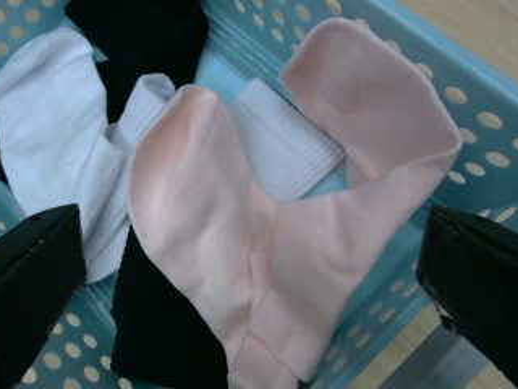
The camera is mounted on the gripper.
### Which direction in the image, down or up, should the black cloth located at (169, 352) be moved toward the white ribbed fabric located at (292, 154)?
up

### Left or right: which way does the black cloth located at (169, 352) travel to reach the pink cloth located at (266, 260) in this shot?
right

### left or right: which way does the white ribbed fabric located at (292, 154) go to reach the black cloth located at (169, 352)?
left

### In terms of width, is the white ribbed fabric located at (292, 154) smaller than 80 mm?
yes

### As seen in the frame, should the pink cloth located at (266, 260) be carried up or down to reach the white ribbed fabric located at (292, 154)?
up

